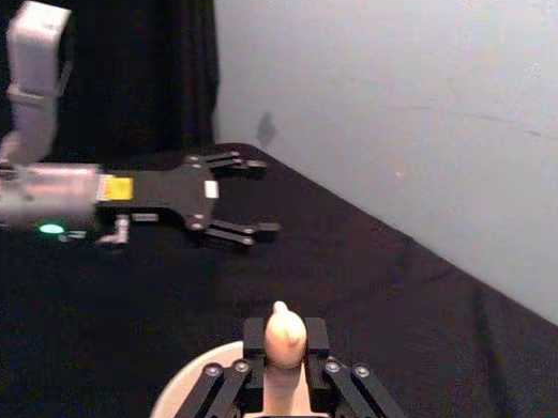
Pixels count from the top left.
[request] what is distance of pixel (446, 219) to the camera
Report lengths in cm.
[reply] 51.4
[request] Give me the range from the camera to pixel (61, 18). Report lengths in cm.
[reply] 23.6
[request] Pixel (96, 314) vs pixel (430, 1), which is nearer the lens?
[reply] pixel (96, 314)
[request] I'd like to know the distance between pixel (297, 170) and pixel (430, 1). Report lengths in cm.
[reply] 36.0
